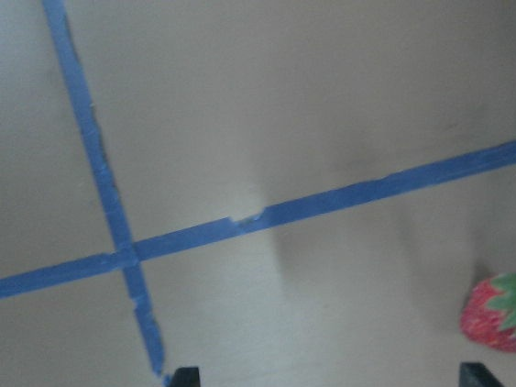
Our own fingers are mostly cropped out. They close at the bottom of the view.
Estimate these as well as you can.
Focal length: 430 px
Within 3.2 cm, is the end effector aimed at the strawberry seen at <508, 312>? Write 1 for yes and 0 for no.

0

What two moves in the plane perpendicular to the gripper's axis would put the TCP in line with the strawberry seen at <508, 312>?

right by 7.3 cm and up by 2.0 cm

